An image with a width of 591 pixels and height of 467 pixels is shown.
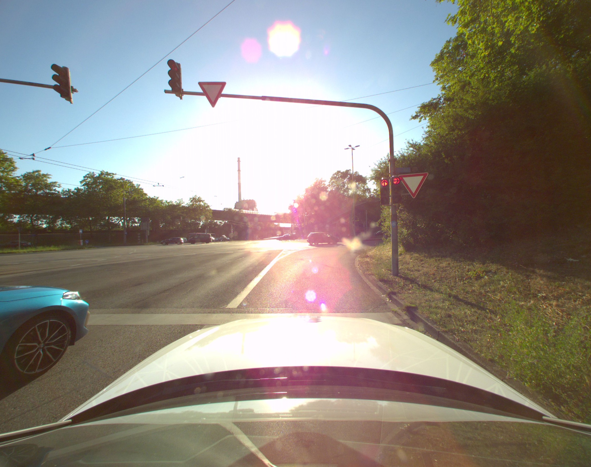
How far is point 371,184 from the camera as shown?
1304 cm

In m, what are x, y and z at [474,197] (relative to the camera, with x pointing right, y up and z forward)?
(5.81, 1.12, 7.33)

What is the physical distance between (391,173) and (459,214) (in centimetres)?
291

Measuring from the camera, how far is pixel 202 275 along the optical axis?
326 inches

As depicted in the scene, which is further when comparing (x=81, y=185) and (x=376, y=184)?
(x=81, y=185)

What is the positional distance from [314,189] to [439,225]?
71386 mm

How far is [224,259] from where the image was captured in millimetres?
13684

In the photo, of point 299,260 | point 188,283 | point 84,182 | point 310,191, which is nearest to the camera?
point 188,283

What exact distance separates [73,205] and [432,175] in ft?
282

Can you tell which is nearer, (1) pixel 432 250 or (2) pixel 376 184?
(1) pixel 432 250

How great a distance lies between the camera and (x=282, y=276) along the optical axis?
7.77 meters

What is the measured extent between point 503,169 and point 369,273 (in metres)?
5.29

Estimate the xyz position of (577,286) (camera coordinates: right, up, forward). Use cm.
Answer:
(471, -90, 375)

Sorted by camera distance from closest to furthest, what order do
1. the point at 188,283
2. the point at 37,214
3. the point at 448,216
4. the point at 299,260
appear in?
the point at 188,283 < the point at 448,216 < the point at 299,260 < the point at 37,214

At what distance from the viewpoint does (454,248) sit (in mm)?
7924

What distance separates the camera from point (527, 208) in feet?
19.1

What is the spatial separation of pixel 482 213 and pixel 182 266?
1257 cm

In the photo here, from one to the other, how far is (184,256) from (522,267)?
17040 millimetres

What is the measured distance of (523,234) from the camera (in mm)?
6358

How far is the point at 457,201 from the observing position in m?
7.99

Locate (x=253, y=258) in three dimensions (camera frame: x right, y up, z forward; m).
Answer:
(-2.83, -1.60, 13.45)

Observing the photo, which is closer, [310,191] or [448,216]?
[448,216]

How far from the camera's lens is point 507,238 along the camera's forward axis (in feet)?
21.4
